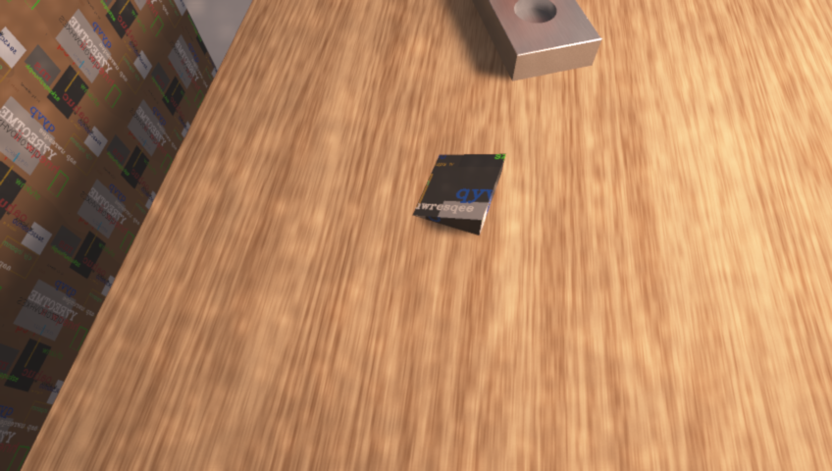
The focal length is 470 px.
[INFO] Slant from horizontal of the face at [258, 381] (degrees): 0°
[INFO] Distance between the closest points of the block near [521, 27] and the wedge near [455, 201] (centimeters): 10.4 centimeters
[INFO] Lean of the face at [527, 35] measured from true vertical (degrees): 90°
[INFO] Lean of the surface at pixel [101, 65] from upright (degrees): 0°
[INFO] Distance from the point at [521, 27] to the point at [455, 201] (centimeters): 18.9 centimeters
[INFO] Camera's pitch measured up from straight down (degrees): 29°
